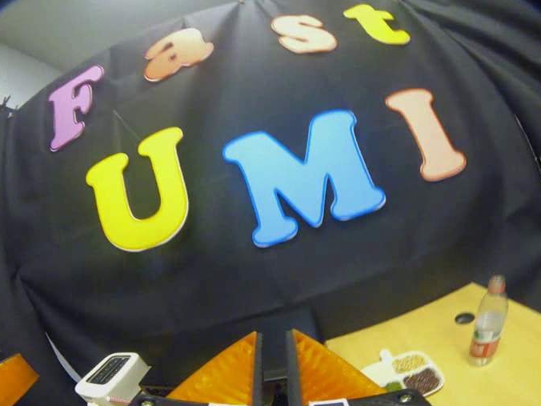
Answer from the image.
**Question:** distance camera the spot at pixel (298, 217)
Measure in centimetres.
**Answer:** Estimated at 57.7 centimetres.

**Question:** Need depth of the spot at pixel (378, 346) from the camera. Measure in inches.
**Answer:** 19.2 inches.

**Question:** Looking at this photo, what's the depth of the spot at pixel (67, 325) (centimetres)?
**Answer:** Around 47.8 centimetres.

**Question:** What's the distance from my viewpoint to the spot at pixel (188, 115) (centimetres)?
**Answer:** It's 59.2 centimetres away.

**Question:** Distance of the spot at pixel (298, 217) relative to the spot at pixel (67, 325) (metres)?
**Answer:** Around 0.749 metres, point to point.

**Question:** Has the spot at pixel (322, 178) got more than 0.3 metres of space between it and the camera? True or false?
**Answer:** True.

